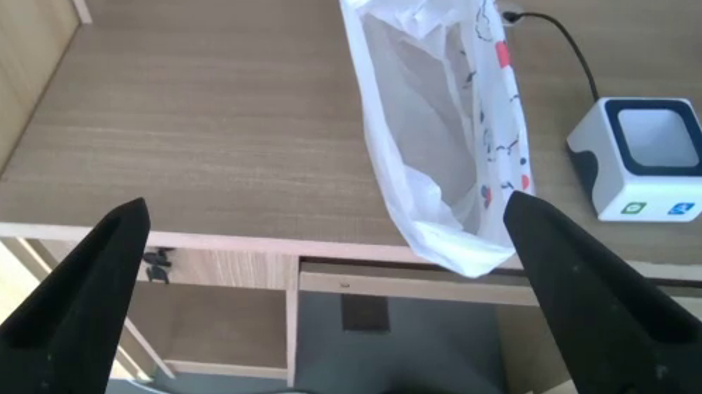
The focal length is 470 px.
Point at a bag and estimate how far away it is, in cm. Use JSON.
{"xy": [443, 110], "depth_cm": 51.5}
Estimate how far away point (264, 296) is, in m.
1.066
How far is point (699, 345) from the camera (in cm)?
7.6
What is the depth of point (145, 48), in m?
0.603
